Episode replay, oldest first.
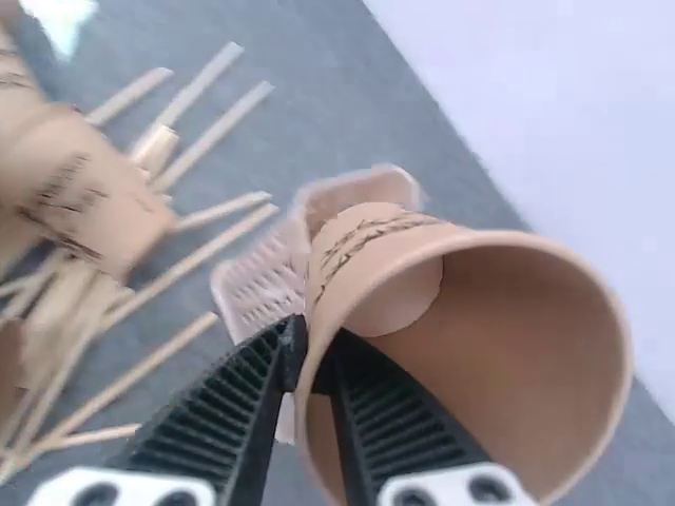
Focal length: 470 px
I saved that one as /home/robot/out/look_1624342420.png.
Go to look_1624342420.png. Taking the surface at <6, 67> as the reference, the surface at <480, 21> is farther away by 176 millimeters.
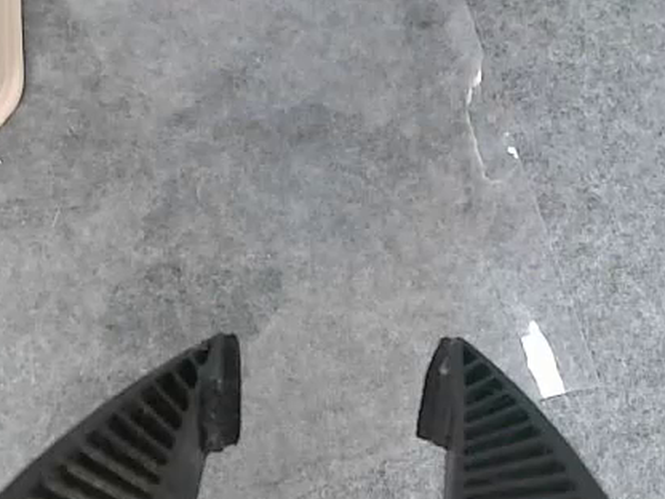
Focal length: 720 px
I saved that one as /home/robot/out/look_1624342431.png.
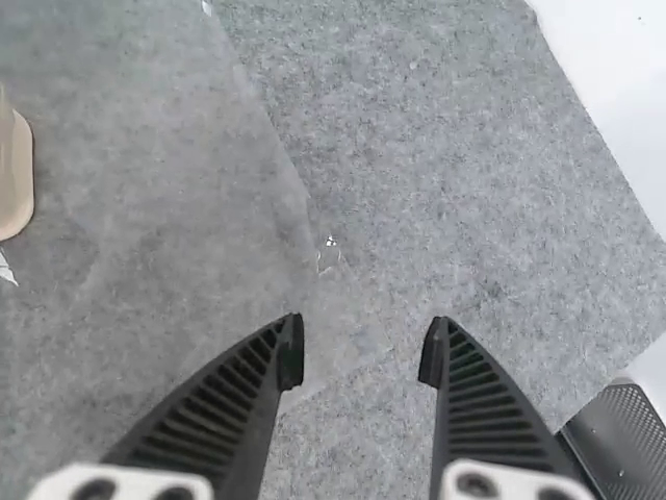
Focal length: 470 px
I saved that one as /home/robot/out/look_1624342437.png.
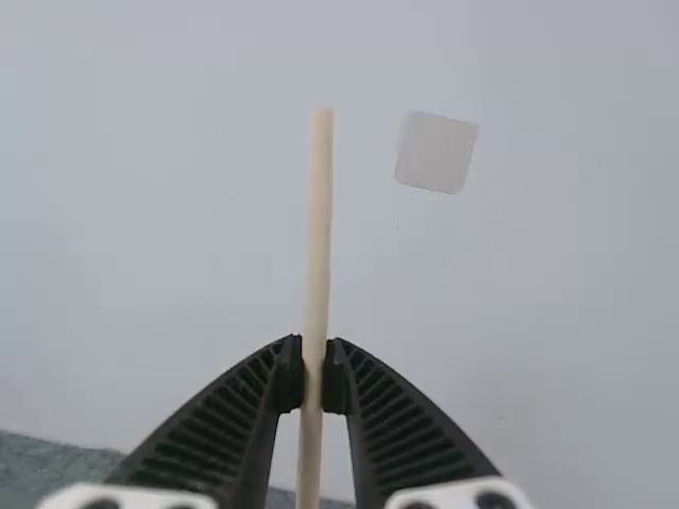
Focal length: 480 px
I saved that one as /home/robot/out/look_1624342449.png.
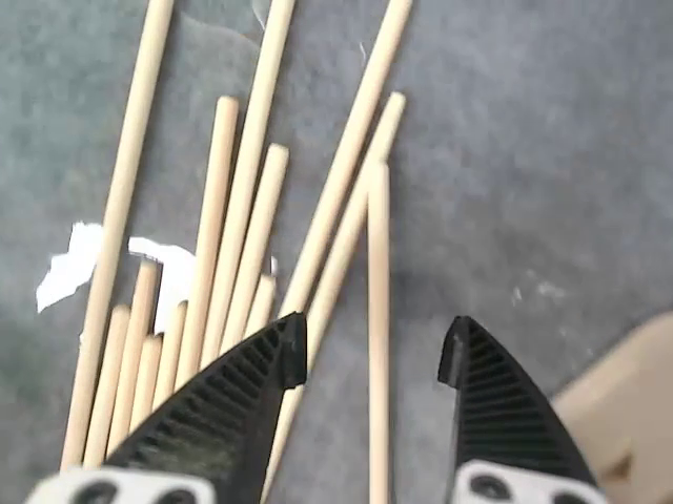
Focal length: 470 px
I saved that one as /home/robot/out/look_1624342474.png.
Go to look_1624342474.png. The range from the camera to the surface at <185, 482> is 73 millimeters.
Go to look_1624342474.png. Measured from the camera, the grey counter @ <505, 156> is 136 millimeters away.
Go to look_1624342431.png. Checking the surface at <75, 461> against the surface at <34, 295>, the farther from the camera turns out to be the surface at <34, 295>.
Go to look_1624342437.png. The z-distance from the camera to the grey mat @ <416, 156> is 335 millimeters.
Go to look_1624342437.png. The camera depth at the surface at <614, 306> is 360 millimeters.
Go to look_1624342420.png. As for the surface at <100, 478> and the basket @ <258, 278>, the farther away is the basket @ <258, 278>.
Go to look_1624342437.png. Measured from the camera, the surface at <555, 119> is 401 millimeters away.
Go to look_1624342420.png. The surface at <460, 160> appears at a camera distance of 524 millimeters.
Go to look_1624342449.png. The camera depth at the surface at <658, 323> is 425 millimeters.
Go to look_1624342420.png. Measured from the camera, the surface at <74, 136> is 269 millimeters away.
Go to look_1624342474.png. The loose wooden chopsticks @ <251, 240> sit 140 millimeters from the camera.
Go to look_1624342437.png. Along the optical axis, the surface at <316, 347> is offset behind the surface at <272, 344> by 148 millimeters.
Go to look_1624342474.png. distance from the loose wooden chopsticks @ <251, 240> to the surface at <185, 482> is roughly 78 millimeters
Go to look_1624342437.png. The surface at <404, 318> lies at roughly 293 millimeters from the camera.
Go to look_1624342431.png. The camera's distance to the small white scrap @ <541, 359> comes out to 244 millimeters.
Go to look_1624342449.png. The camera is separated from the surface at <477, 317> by 450 millimeters.
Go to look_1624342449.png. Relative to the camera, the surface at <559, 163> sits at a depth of 403 millimeters.
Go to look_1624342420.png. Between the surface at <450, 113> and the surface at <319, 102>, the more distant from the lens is the surface at <450, 113>.
